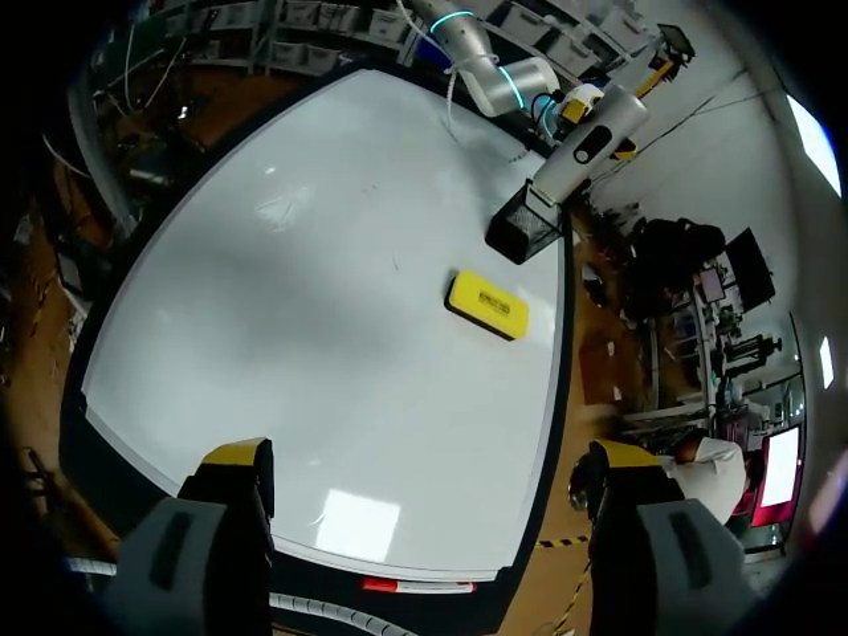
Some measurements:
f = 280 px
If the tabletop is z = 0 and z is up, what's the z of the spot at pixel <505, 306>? ~2.5 centimetres
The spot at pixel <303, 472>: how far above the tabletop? ~0.0 centimetres
